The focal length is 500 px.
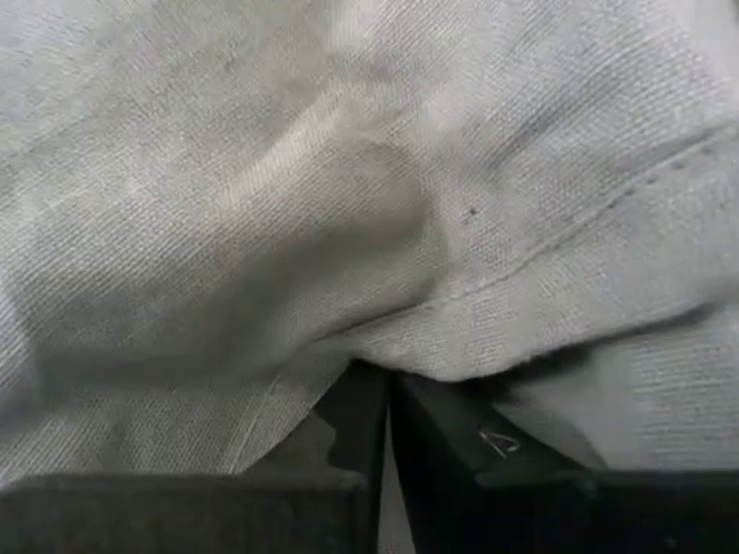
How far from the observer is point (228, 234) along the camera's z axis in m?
0.07

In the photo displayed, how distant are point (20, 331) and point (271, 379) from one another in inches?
1.49

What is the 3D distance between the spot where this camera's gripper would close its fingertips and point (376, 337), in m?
0.03

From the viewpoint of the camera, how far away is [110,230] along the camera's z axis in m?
0.07

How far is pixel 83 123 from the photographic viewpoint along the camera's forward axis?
0.07 m

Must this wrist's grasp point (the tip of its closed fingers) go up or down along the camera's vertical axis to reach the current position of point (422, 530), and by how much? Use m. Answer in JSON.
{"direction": "down", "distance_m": 0.020}

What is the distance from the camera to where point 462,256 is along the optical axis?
79 millimetres

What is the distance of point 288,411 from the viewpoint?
0.09 metres

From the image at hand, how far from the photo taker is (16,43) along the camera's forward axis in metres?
0.07

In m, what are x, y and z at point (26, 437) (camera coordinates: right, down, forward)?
(-0.055, 0.026, 0.076)

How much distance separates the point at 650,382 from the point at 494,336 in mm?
23

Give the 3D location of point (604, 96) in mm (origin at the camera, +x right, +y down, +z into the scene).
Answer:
(30, -23, 65)

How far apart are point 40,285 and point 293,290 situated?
35 millimetres

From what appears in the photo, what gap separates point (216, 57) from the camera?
7.0 cm

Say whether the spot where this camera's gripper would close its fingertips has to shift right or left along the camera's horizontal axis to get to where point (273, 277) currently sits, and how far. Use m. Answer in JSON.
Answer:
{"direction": "left", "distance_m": 0.018}

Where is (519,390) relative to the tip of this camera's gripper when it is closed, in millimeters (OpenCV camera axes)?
(21, -1, -25)

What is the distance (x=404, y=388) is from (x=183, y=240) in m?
0.04

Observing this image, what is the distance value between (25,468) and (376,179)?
0.07 meters

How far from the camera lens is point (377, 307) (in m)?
0.08

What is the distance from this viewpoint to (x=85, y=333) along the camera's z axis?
0.228 feet

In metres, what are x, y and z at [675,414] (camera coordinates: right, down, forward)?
(0.044, 0.020, 0.073)

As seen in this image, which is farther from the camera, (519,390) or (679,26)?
(519,390)
